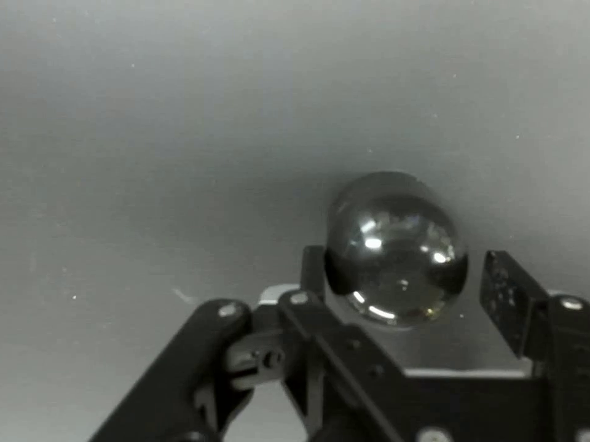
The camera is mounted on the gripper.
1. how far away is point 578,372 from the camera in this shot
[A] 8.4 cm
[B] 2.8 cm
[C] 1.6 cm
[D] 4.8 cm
A
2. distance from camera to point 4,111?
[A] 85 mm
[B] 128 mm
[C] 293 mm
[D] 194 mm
D
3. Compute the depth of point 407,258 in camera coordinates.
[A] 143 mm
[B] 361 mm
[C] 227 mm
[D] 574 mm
A
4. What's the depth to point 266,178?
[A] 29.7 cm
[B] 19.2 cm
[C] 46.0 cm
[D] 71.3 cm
B
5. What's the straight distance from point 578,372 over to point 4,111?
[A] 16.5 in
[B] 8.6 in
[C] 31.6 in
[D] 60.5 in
B
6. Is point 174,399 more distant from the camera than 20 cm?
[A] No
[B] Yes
A
